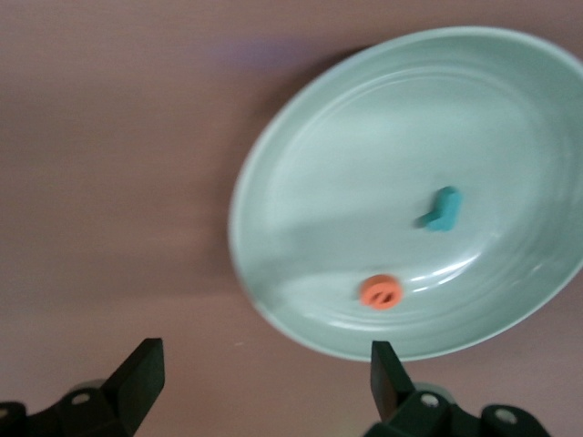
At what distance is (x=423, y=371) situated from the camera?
287mm

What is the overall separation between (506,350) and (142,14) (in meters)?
0.328

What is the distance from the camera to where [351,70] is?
5.70 inches

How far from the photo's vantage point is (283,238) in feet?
0.669

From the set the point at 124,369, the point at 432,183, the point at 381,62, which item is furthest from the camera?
the point at 432,183

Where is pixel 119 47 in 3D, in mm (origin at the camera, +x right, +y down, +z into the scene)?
(-79, -78, 159)

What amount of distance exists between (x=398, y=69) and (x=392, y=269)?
0.120 meters

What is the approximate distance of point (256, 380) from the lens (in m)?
0.287

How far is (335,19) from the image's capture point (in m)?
0.155

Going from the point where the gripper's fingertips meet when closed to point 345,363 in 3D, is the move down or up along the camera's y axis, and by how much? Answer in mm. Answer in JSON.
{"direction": "down", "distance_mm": 55}

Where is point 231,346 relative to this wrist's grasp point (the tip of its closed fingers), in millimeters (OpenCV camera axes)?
(-36, 36, 101)

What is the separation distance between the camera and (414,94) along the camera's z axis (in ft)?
0.549

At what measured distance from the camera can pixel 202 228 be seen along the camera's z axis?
0.688 feet

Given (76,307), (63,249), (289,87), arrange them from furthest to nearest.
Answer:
(76,307), (63,249), (289,87)

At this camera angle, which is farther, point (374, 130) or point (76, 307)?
point (76, 307)

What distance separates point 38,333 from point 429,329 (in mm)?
277

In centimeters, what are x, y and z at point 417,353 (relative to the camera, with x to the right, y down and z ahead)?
(8.4, 9.0, 23.7)

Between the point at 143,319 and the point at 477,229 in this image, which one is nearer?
the point at 477,229

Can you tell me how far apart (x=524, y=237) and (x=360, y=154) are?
0.379 ft

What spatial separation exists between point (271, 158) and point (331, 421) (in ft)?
0.873

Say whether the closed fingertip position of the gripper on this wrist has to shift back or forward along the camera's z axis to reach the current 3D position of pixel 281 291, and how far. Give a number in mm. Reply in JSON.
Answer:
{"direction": "forward", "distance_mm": 54}

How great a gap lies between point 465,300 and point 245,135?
0.177 meters

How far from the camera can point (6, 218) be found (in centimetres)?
20.3

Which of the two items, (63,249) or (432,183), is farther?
(63,249)

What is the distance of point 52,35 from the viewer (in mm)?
156

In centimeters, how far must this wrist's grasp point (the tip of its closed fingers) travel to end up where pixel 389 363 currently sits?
5.9

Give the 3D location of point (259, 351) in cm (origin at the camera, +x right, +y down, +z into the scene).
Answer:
(-2.6, 10.1, 26.9)
